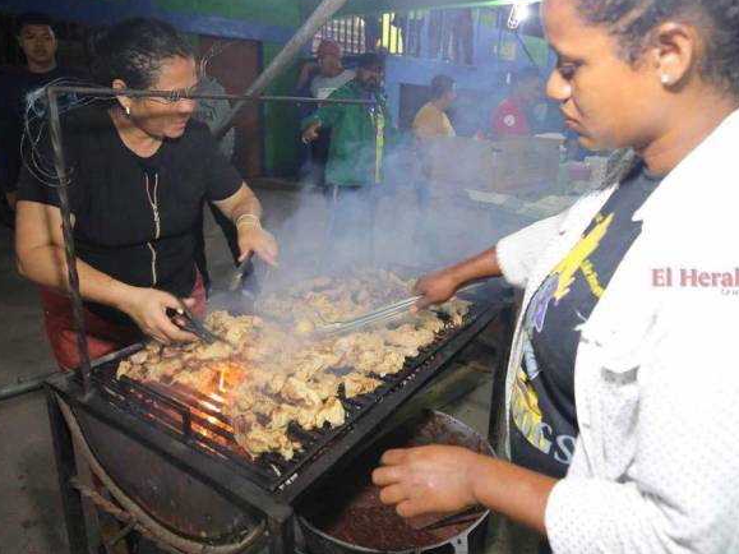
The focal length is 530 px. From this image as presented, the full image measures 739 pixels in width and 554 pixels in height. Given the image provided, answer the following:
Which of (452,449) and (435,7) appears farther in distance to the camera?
(435,7)

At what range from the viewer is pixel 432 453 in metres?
1.25

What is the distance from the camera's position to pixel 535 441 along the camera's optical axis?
1463 millimetres

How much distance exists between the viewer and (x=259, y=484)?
5.11 feet

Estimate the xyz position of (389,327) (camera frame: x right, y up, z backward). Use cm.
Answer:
(11, -24, -262)

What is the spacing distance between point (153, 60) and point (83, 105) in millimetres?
492

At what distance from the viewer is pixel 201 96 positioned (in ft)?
6.31

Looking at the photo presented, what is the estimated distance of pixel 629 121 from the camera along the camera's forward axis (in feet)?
3.44

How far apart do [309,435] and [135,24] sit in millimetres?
1840

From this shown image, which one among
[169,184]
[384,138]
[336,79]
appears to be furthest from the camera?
[336,79]

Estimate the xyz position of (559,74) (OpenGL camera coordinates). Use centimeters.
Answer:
(42, 45, -112)

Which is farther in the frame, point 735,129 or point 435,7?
point 435,7

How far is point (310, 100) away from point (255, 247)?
912 millimetres

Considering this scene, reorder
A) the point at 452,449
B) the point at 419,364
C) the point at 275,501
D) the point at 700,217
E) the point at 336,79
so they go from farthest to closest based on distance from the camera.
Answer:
the point at 336,79 > the point at 419,364 > the point at 275,501 > the point at 452,449 > the point at 700,217

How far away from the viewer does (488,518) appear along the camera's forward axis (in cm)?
335

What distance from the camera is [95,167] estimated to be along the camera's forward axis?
2.47m

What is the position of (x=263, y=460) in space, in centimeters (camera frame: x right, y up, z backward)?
(-32, -56, -169)

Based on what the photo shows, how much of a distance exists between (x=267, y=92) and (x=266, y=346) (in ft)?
39.9

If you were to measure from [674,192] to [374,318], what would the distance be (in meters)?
1.63

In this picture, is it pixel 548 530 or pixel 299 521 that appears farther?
pixel 299 521

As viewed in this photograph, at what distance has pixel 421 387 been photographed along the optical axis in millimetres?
2058

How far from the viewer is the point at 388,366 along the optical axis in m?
2.19

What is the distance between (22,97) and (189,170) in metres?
2.78
